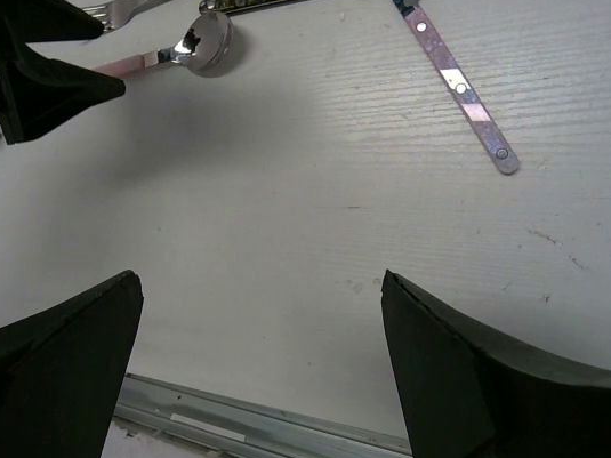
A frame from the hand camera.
Would you say the dark-handled fork is left or right of the gripper? -> left
Along the approach direction, how far must the gripper still advance to reach the dark-handled fork? Give it in cm. Digits only. -> 30.7
